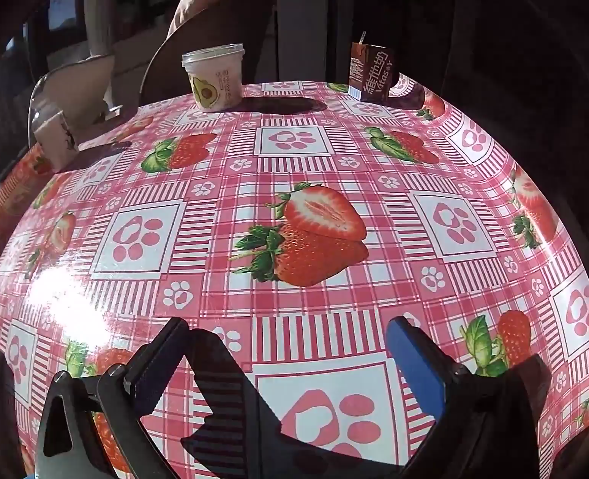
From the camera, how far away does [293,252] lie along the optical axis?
0.365ft

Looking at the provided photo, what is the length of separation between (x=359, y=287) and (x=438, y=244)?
58 millimetres

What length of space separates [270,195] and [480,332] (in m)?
0.14

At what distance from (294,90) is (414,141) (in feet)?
0.66

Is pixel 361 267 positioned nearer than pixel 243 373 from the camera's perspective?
No

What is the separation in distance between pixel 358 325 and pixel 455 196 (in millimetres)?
130

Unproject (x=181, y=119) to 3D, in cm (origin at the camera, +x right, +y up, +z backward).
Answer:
(-13.8, 15.2, -24.1)

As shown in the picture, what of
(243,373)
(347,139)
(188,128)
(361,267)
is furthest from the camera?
(188,128)

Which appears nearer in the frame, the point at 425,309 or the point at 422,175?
the point at 425,309

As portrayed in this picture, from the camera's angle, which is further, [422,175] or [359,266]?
[422,175]

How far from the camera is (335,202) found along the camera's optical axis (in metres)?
0.14

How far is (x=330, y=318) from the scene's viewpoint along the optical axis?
9.0cm

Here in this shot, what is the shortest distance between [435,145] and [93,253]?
31.0 cm

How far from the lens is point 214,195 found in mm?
140

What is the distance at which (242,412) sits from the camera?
64mm

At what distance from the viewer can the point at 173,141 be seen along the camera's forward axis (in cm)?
19.9

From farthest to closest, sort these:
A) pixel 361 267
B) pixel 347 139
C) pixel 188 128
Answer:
pixel 188 128
pixel 347 139
pixel 361 267

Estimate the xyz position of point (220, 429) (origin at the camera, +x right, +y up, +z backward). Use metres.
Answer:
(-0.025, -0.066, -0.059)

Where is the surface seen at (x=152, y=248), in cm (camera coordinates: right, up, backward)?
(-7.8, -0.4, -11.3)

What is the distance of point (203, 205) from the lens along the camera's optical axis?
13.4 centimetres

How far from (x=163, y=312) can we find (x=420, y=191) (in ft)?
0.56

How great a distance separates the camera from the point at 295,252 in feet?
0.36

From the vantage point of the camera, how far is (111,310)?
8.6cm
